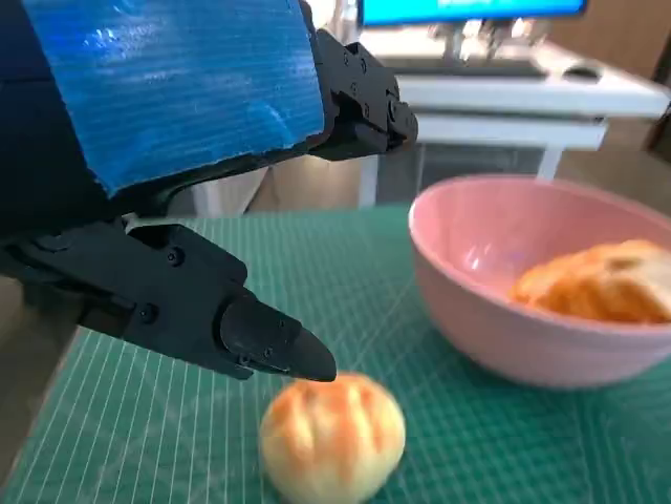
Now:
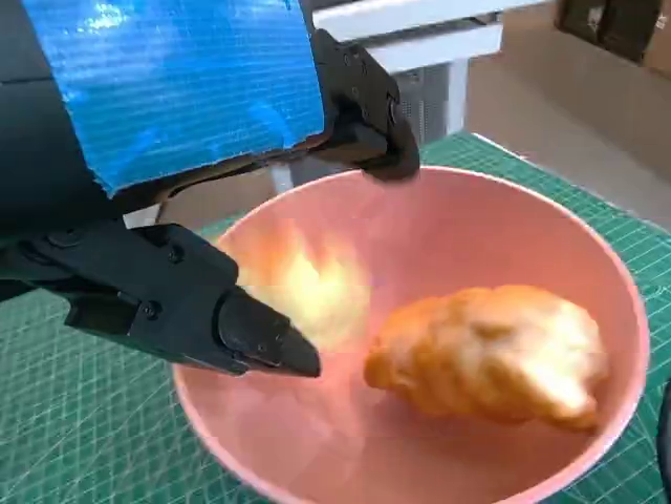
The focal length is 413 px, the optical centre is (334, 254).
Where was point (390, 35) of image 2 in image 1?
[503, 112]
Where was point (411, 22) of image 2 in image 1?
[525, 106]
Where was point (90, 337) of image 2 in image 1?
[279, 252]
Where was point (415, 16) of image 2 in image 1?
[530, 102]
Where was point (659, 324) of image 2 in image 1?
out of view
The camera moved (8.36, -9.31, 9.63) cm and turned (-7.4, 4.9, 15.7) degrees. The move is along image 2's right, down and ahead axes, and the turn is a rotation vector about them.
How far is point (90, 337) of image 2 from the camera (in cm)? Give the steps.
Match in image 1: (279, 252)
Lens distortion: small
With the camera's turn undone = (279, 252) rotated by (7.4, -4.9, -15.7) degrees = (237, 219)
Shift in x = 237 − 90 = 147 px
Pixels from centre = 237 − 334 = -97 px
Depth = (focal length × move right − pixels from centre × move ahead) / shift = (413 × 8.36 − (-97) × 9.63) / 147 = (3452.68 − (-934.11)) / 147 = 4386.79 / 147 = 29.8 cm
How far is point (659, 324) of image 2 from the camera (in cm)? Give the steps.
Match in image 1: out of view, so can't triangulate
Depth ≈ 24.5 cm
